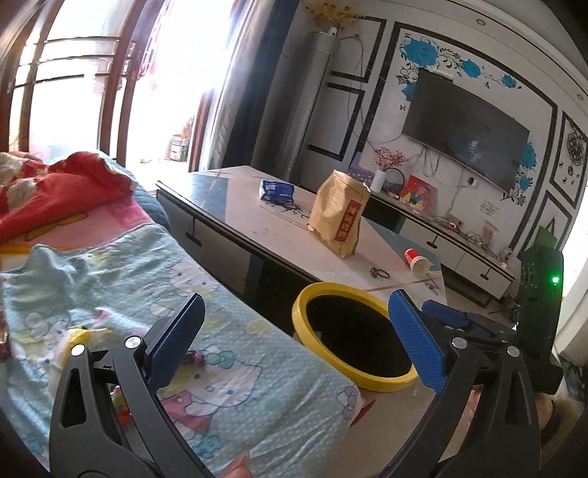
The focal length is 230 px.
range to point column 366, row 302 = 0.484m.
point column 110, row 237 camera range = 0.302m.
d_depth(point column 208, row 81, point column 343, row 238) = 0.765m.
